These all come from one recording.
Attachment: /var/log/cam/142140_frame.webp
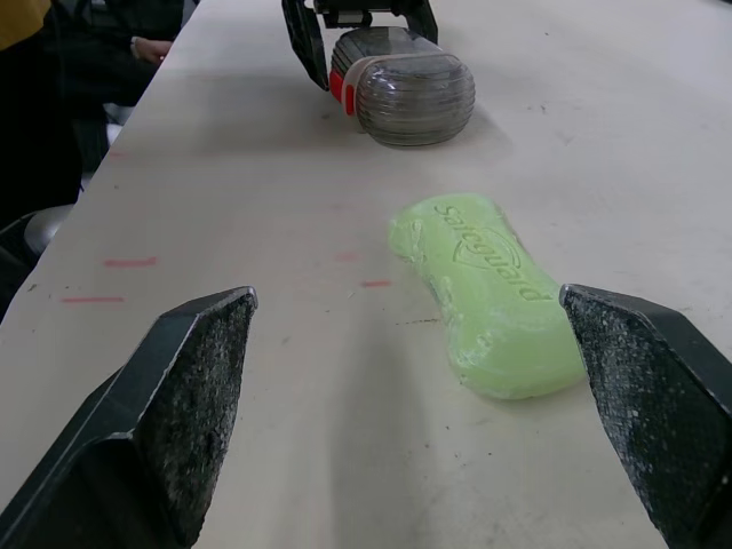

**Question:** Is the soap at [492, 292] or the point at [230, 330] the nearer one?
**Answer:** The point at [230, 330].

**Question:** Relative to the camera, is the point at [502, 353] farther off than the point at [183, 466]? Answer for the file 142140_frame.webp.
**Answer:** Yes.

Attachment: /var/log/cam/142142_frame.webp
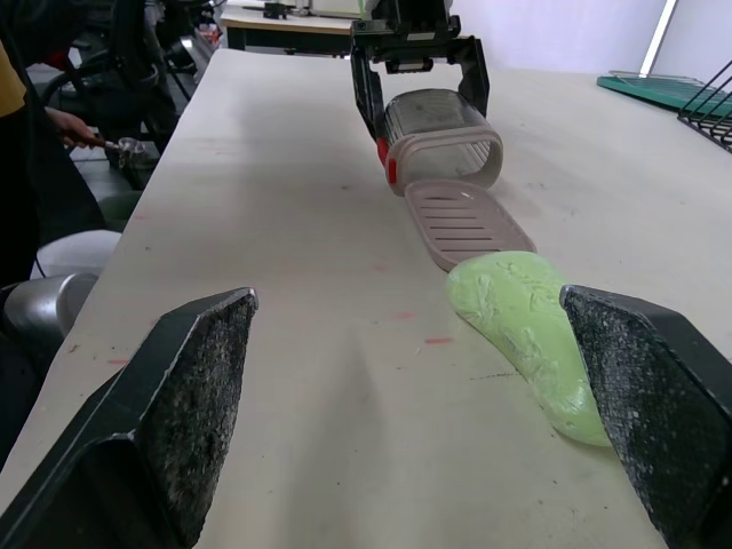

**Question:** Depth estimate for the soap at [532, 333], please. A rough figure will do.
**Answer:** 0.15 m.

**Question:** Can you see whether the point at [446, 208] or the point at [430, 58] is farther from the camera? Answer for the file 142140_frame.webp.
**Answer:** The point at [430, 58].

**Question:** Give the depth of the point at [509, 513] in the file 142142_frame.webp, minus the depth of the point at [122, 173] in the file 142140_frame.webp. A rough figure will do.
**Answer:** -0.11 m.

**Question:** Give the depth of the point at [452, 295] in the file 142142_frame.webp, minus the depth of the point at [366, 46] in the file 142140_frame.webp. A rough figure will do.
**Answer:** -0.07 m.

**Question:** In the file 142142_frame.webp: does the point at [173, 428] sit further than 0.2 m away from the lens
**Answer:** No.

